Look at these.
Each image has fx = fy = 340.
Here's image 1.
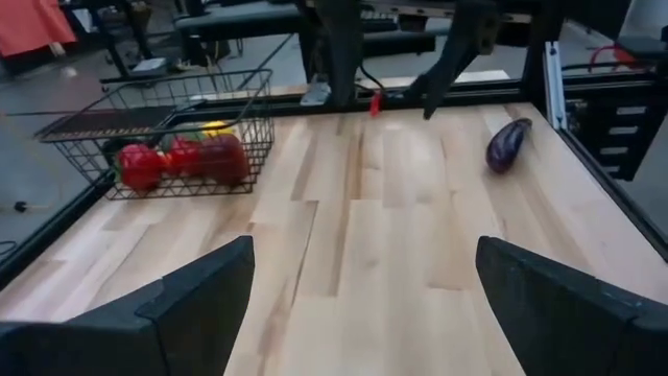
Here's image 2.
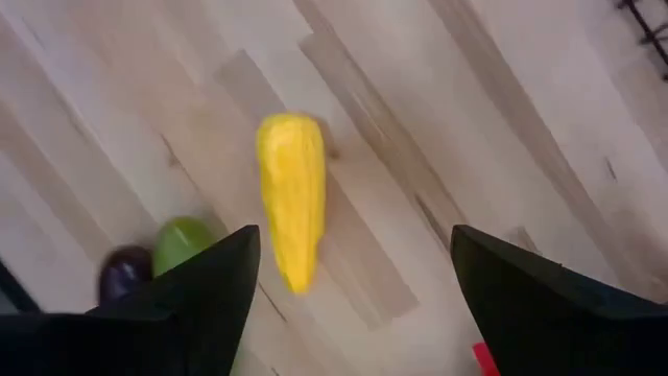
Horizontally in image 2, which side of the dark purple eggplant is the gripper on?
right
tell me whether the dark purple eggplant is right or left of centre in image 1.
right
